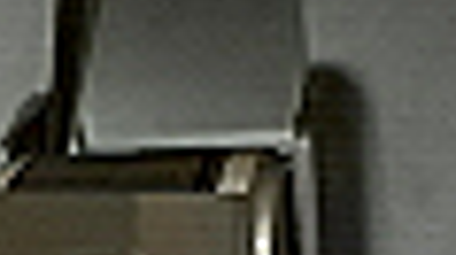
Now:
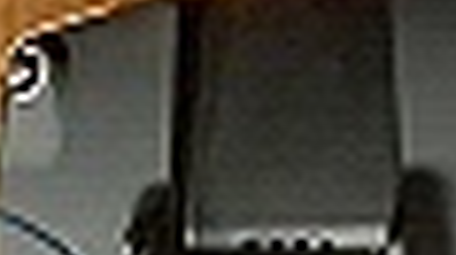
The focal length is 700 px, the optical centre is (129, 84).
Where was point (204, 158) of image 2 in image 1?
[92, 66]
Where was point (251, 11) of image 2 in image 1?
out of view
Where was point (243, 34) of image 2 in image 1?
out of view
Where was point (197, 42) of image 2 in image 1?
out of view
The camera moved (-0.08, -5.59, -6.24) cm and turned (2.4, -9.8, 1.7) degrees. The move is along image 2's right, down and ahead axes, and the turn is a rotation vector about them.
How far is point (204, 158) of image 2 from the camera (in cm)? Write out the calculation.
Same point in image 1: (92, 66)
Lens distortion: small
Corrected for the turn = (92, 66) rotated by (-2.4, 9.8, -1.7) degrees = (212, 95)
Parallax in y = 95 - 158 = -63 px
Pixels from centre = 95 - 84 = 11 px
Depth = (focal length * move down - pixels from centre * move ahead) / parallax = (700 * (-5.59) - 11 * (-6.24)) / (-63) = (-3913 - (-68.64)) / (-63) = -3844.36 / (-63) = 61.0 cm
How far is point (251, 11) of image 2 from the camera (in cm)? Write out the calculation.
Same point in image 1: out of view, so can't triangulate
Depth ~ 63.3 cm
